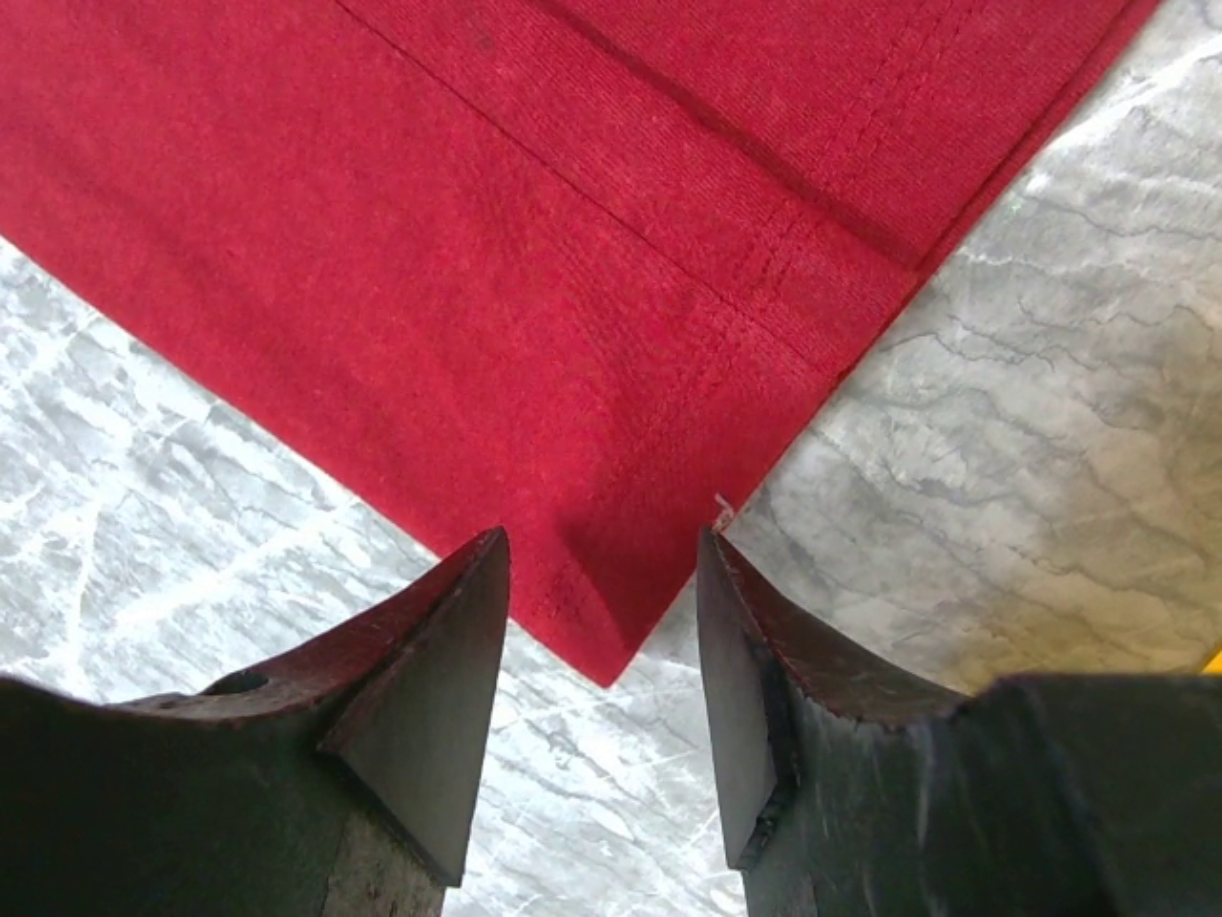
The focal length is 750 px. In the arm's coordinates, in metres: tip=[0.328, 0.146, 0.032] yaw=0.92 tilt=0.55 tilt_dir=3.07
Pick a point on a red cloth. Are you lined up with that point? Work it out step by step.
Red cloth: at (537, 262)
Going straight down, the gripper lands at: (627, 509)
Gap right in the image ≈ -0.019 m
Gap up in the image ≈ 0.052 m
Image right, in the arm's axes = (cos(yaw), sin(yaw)) = (cos(0.92), sin(0.92)) = (0.606, 0.796)
Image up, in the arm's axes = (-sin(yaw), cos(yaw)) = (-0.796, 0.606)
Move = gap right × image right + gap up × image up = -0.019 × (0.606, 0.796) + 0.052 × (-0.796, 0.606) = (-0.053, 0.016) m
Goal = tip + move = (0.328, 0.146) + (-0.053, 0.016) = (0.275, 0.162) m
Length of the move = √((-0.053)² + 0.016²) = 0.055 m
Lined up (within 0.02 m)? 0.055 ≥ 0.02, so no
